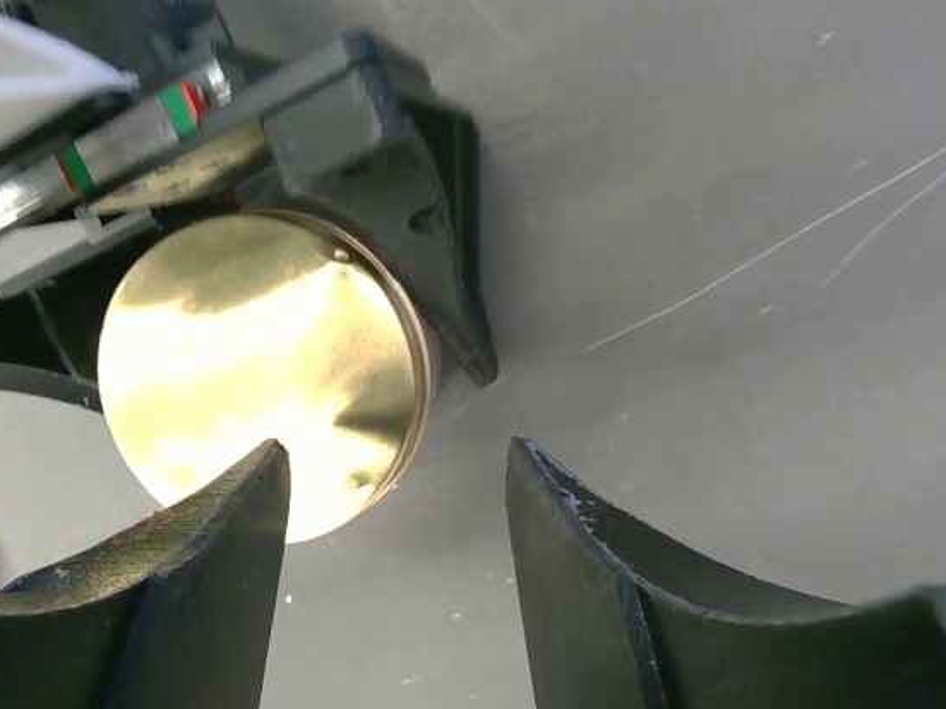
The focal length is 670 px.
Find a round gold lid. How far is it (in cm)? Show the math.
Pixel: (256, 329)
Edges: (104, 321), (426, 417)
Apparent span = √((426 − 104)² + (417 − 321)²) = 336 px
Real span ≈ 8.4 cm
Depth = focal length × real span / apparent span = 670 × 8.4 / 336 = 16.8 cm
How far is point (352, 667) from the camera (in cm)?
25.3
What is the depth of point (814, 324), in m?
0.20
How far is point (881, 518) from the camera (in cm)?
20.8
